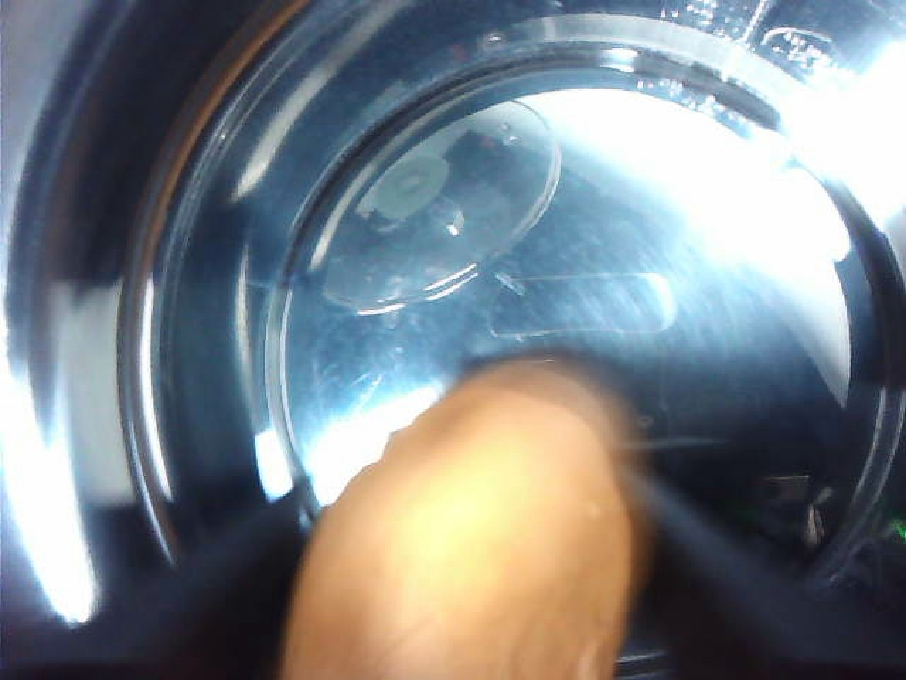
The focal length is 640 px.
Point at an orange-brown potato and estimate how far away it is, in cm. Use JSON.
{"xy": [455, 565], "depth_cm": 8.1}
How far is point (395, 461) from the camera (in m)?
0.094
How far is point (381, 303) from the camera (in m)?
0.156
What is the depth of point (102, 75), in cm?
12.2
